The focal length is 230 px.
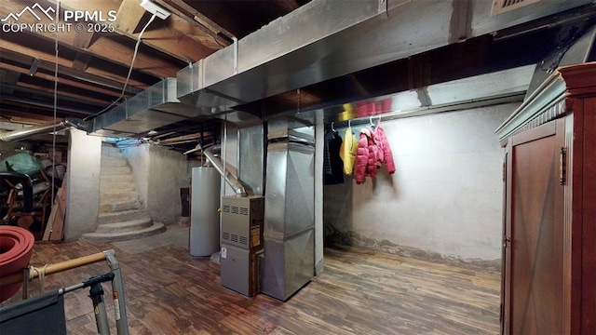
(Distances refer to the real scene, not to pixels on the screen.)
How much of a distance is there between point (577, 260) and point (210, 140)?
13.6 feet

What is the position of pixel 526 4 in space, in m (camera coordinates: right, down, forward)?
(0.82, -0.59, 0.83)

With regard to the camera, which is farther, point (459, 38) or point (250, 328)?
point (250, 328)

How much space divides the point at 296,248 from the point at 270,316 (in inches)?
27.4

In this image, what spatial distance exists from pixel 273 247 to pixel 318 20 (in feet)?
6.89

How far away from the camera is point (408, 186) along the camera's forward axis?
3574 millimetres

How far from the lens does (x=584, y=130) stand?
0.57 meters

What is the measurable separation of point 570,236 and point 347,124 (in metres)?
3.45

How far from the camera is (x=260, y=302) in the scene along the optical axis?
2.36 meters

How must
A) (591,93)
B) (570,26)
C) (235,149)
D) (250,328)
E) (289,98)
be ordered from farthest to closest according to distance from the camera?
(235,149) > (289,98) > (250,328) > (570,26) > (591,93)

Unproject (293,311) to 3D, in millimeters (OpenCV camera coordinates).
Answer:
(-40, 1375, 2205)

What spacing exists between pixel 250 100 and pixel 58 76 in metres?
2.13

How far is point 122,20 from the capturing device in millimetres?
1420

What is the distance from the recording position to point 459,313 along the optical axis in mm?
2170

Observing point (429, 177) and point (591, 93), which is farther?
point (429, 177)

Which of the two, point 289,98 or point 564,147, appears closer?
point 564,147

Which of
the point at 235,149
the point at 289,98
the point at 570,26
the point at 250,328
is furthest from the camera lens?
the point at 235,149

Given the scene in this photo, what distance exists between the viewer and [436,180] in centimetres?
336

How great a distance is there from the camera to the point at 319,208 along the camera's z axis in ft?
10.2

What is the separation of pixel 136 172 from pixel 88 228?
179 centimetres

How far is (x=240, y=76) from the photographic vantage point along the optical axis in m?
1.57

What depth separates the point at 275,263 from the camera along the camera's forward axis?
2.45 meters

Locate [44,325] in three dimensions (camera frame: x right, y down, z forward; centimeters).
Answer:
(-86, 53, 78)
